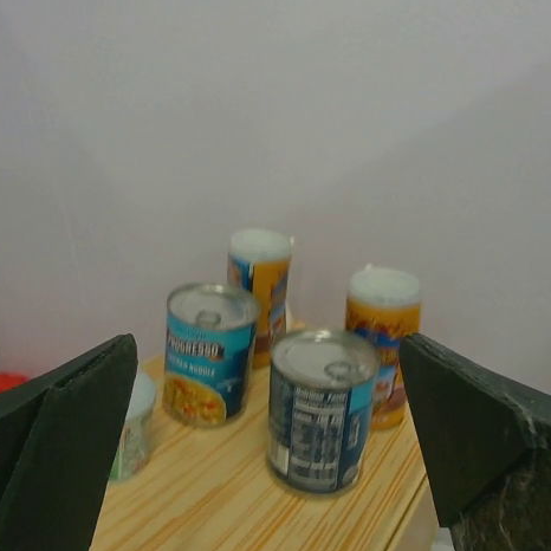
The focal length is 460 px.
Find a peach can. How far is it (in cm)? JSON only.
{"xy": [383, 303], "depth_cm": 39.4}
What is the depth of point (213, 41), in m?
0.564
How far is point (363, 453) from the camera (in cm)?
37.1
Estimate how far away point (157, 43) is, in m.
0.582
